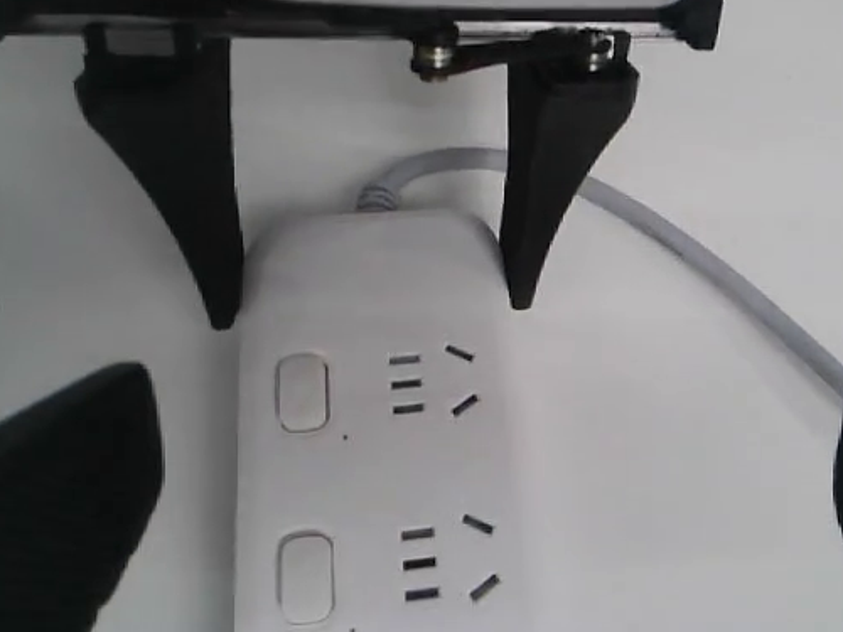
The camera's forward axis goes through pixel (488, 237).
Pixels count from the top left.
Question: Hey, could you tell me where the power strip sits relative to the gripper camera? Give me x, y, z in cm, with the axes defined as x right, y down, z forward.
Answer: (-2.6, 7.0, 19.7)

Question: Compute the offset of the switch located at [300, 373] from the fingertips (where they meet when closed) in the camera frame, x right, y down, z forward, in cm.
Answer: (-5.0, 0.1, 9.3)

